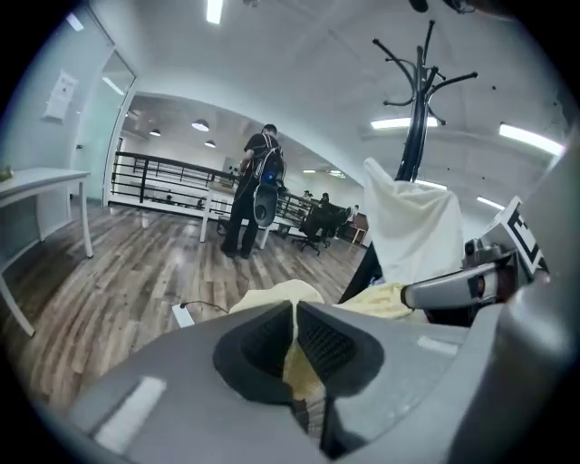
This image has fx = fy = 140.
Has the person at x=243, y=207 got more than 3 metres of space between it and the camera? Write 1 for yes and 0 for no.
0
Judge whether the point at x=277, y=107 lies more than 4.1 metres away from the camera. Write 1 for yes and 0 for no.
0
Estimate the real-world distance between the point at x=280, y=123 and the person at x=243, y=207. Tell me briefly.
Approximately 2.07 metres.
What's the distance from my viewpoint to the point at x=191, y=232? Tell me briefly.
Around 1.73 metres.
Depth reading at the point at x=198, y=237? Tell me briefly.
It's about 1.68 metres away.
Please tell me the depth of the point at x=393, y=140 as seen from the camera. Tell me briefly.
2.57 metres from the camera.
